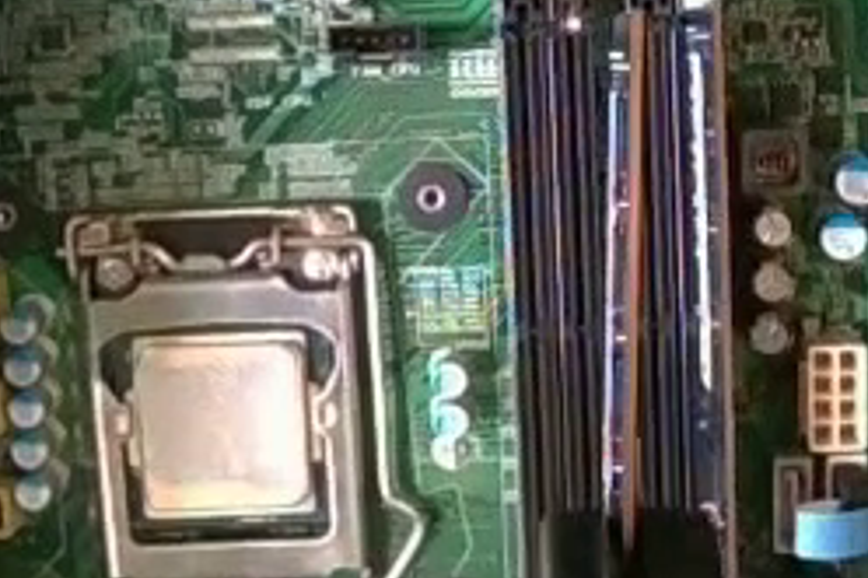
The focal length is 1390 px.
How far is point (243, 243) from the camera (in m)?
0.239
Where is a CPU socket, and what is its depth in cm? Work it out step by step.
Position in the image: (232, 317)
Edges: (95, 418), (383, 381)
Span in the image = √((383 − 95)² + (418 − 381)²) = 290 px
Physical span ≈ 5.0 cm
Distance from the camera = focal length × physical span / span in the image = 1390 × 5.0 / 290 = 24.0 cm
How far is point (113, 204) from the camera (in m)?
0.240
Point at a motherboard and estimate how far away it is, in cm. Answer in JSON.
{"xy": [15, 334], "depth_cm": 23.6}
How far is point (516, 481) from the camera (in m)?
0.246
